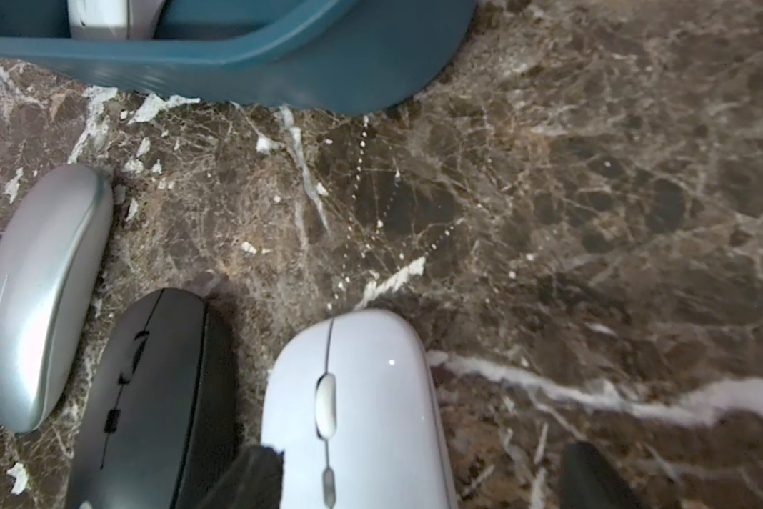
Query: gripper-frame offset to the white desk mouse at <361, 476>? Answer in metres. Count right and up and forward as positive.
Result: [-0.01, -0.03, 0.02]
